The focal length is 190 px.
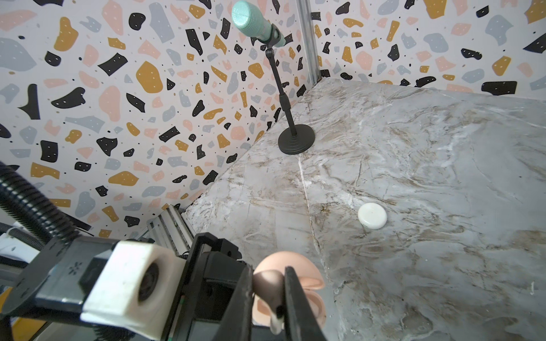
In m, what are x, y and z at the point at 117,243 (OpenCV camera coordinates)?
(-0.080, 0.037, 0.100)

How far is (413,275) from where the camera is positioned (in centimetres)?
30.3

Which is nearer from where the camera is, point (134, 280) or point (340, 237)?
point (134, 280)

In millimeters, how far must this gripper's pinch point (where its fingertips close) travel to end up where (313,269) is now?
42

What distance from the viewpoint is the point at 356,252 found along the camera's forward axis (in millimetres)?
351

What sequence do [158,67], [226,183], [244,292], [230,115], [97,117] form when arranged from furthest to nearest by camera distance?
[230,115]
[226,183]
[158,67]
[97,117]
[244,292]

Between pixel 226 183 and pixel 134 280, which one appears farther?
pixel 226 183

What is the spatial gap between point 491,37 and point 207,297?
0.71m

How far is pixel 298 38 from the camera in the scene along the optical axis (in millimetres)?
710

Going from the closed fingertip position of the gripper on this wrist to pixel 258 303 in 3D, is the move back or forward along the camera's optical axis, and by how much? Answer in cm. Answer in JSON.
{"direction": "forward", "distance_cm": 3.4}

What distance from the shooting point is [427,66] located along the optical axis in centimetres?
53.4

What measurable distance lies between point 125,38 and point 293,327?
0.58 metres

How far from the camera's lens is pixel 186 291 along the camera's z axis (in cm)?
14.9

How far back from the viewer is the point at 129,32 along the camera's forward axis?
42.6 cm

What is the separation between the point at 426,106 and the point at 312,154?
0.32 m

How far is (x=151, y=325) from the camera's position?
12.4 cm

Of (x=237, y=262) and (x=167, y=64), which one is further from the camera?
(x=167, y=64)

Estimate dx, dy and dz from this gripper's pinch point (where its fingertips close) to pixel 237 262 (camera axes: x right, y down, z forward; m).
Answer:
(-0.025, 0.022, 0.062)

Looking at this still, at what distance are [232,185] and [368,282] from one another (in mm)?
397

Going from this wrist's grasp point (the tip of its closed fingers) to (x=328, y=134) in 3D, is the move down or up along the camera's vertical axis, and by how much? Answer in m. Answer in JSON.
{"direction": "up", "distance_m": 0.145}

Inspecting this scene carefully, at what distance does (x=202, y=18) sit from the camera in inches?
19.84

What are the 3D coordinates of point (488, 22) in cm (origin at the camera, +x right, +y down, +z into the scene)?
(47.3, -29.5, 41.3)

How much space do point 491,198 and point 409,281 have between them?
0.20 m

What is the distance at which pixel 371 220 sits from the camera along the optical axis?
35.8 cm

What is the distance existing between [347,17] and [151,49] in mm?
572

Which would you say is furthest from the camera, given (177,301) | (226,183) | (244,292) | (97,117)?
(226,183)

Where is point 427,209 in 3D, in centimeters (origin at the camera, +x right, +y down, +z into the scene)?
(29.4, 7.1, 35.5)
